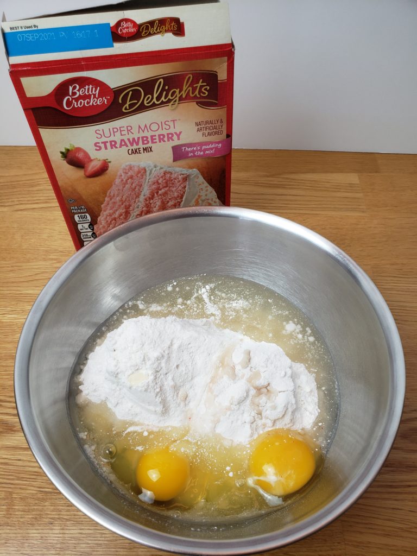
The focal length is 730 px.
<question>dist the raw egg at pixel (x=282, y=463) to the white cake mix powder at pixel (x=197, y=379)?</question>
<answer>77 millimetres.</answer>
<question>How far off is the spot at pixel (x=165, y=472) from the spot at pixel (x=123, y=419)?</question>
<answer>48 millimetres.</answer>
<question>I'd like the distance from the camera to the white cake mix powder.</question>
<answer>470 millimetres.</answer>
